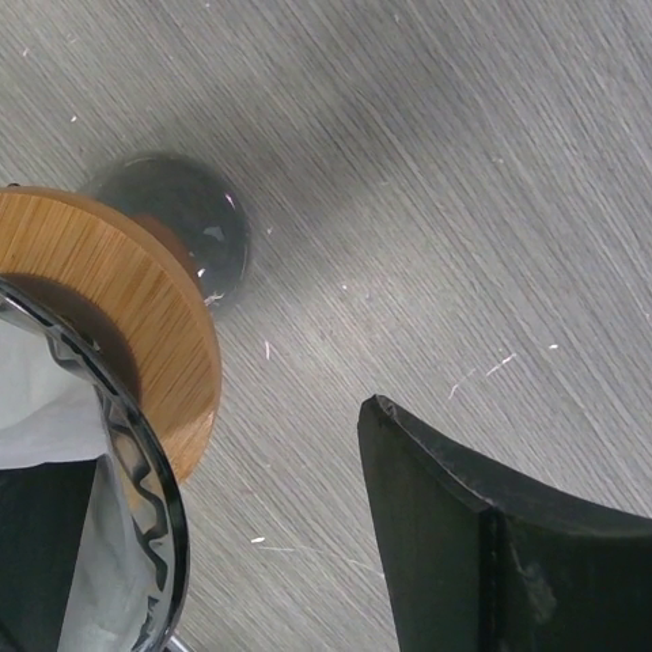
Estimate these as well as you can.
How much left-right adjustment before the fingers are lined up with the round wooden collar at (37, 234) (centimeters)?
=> 4.6 cm to the left.
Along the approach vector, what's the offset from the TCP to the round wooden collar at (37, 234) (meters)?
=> 0.028 m.
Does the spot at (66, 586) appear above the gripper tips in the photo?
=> No.
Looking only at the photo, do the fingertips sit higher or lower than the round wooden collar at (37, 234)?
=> Lower.
